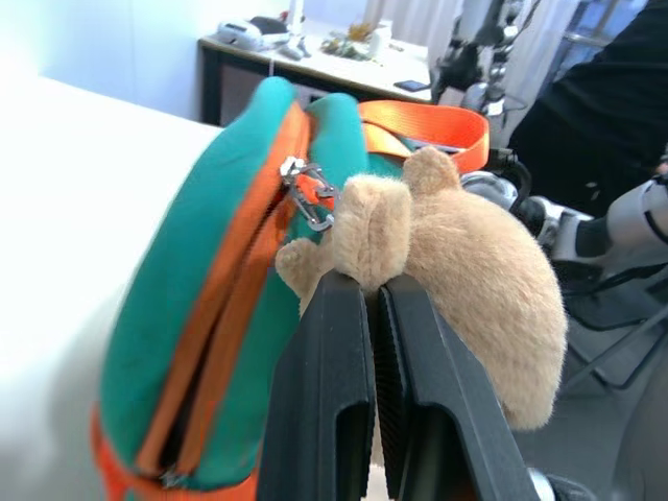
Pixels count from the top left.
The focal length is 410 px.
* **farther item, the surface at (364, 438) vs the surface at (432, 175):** The surface at (432, 175)
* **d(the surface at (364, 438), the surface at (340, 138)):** 121 millimetres
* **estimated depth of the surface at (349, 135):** 162 millimetres
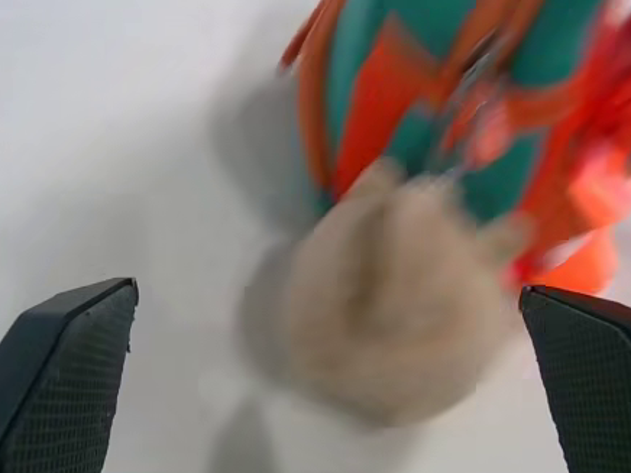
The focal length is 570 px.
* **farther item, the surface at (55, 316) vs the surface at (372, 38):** The surface at (372, 38)
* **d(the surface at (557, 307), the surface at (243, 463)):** 121 millimetres
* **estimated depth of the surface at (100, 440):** 83 millimetres
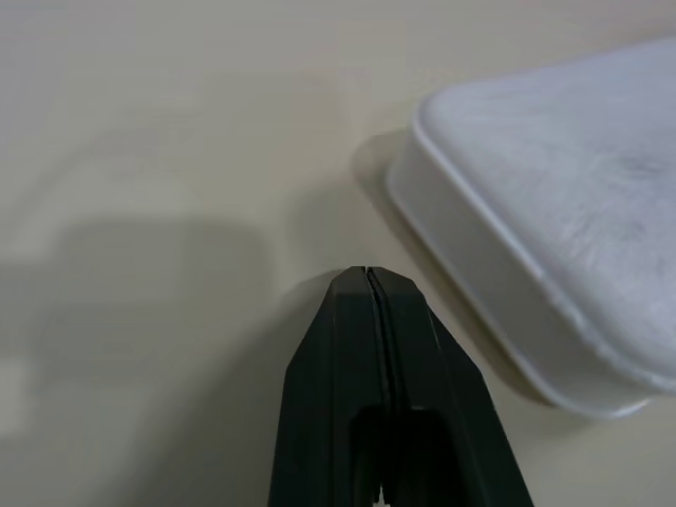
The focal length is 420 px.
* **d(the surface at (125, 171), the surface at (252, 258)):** 45 millimetres
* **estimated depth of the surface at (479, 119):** 94 millimetres
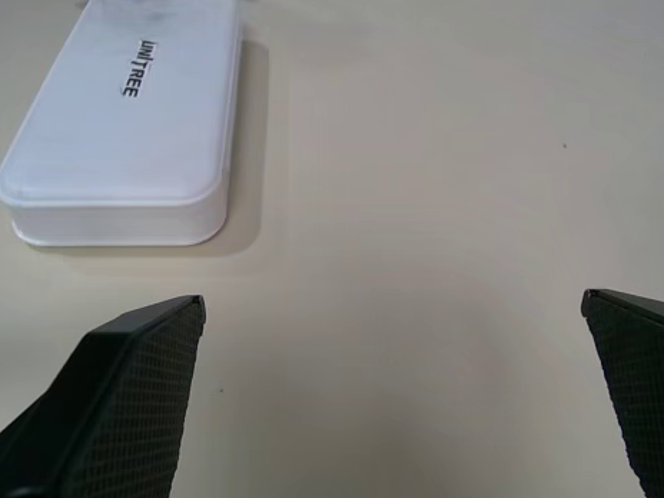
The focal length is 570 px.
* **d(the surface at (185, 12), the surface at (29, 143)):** 101 millimetres
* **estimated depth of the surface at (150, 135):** 201 millimetres
